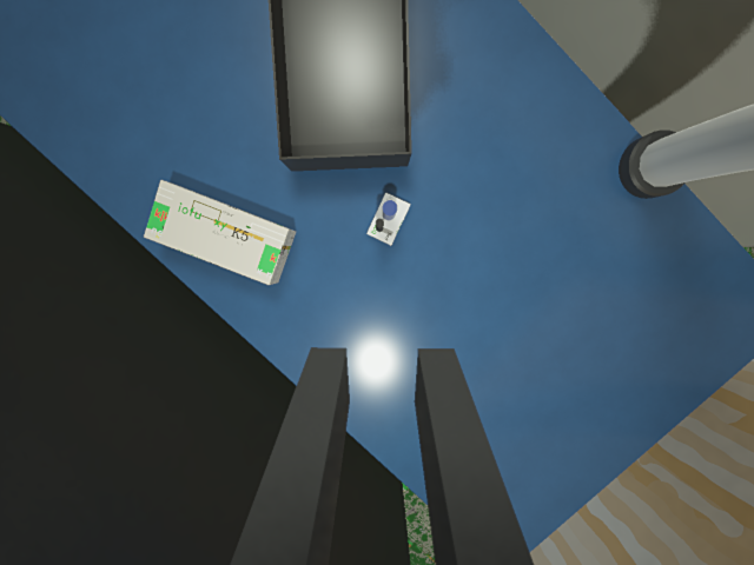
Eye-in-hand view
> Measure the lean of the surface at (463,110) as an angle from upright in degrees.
90
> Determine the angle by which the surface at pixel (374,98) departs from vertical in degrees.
90
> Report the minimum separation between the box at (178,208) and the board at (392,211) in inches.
4.2
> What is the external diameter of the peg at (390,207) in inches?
0.8
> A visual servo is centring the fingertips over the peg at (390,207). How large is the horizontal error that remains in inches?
3.9
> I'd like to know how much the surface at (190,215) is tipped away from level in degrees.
0
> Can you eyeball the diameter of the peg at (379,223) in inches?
0.4
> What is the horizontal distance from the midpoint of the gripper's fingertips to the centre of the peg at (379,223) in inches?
3.0
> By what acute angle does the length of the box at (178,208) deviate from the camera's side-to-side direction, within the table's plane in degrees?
21
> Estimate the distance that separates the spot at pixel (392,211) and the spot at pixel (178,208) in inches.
11.6
